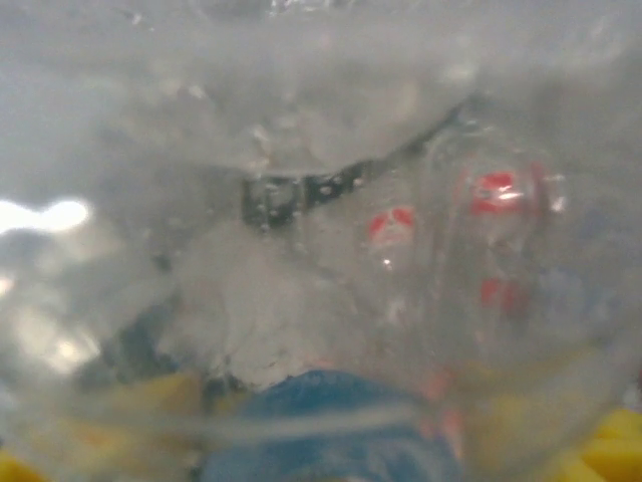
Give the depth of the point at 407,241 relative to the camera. ~0.471 m
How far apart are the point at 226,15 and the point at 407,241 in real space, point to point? ~0.492 m
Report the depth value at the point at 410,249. ~0.466 m
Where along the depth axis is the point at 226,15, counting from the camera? ~0.648 m
